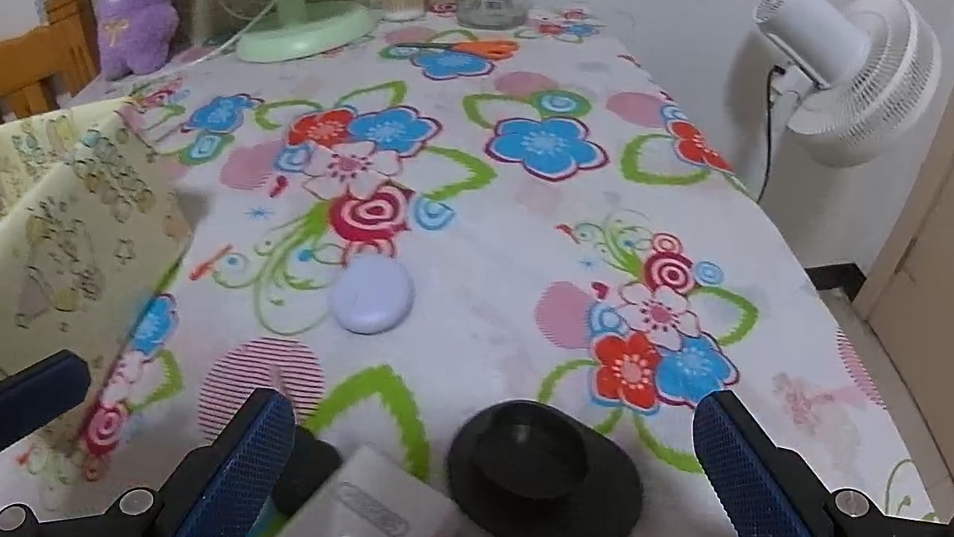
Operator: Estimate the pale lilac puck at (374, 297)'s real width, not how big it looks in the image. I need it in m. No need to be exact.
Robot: 0.04 m
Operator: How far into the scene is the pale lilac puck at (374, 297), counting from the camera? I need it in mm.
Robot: 225 mm
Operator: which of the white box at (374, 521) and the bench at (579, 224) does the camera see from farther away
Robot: the bench
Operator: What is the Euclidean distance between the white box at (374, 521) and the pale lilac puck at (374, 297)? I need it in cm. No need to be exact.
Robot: 11 cm
